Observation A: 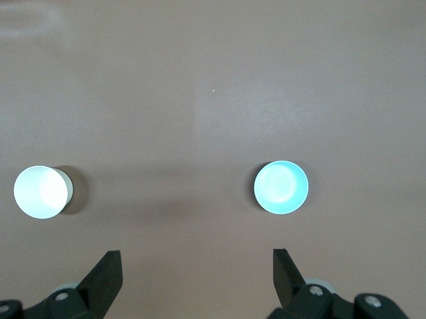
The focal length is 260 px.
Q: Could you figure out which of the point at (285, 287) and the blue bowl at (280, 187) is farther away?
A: The blue bowl at (280, 187) is the farther one.
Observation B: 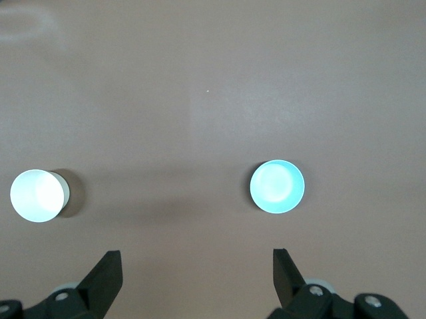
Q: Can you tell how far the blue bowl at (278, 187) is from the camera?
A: I'd estimate 59.8 centimetres.
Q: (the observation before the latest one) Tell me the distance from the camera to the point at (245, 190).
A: Approximately 60.6 centimetres.
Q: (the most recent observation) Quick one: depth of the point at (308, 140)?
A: Looks like 59.4 centimetres.
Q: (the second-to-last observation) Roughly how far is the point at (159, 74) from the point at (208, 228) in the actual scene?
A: Straight line: 37.6 centimetres.
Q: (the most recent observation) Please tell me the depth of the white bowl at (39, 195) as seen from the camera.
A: Looks like 58.0 centimetres.
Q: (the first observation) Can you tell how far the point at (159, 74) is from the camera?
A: That's 58.6 centimetres.
